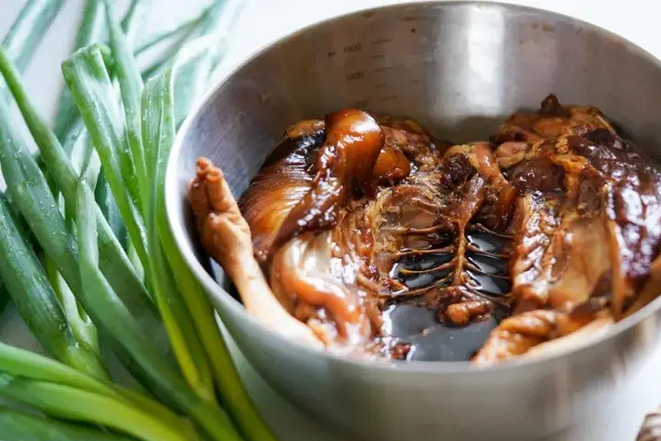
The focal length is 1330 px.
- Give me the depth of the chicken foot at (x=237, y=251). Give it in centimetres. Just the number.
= 58.2
